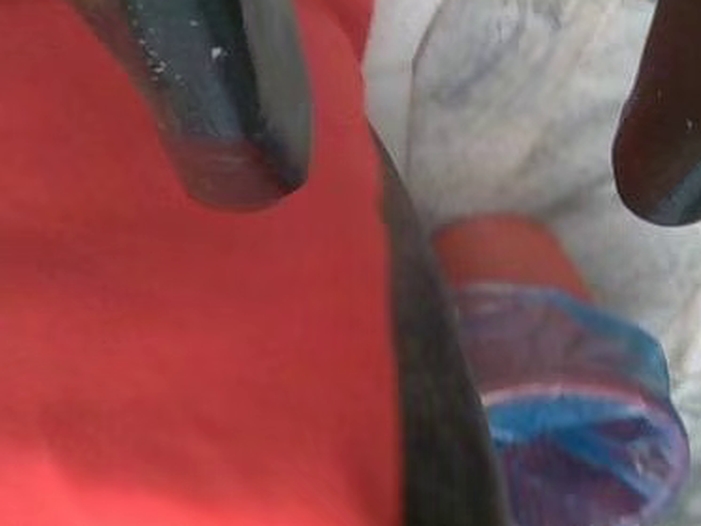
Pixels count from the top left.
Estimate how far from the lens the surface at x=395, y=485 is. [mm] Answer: around 220mm
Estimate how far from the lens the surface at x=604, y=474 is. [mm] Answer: around 691mm
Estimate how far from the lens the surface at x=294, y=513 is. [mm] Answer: around 190mm
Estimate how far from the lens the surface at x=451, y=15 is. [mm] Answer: around 624mm
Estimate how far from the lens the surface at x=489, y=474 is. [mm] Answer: around 371mm
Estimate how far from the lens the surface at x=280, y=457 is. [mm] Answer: around 193mm
